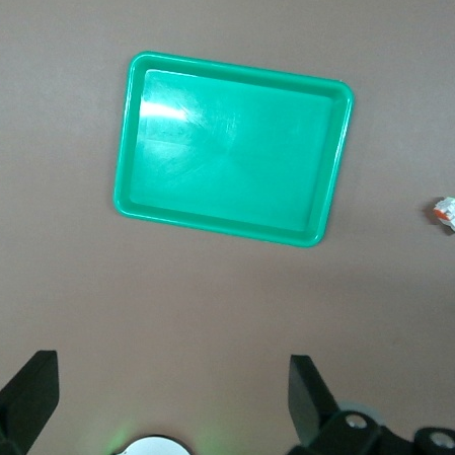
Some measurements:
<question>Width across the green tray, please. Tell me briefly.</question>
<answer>My estimate is 0.335 m.</answer>
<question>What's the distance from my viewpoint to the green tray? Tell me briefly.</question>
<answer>Roughly 0.622 m.</answer>
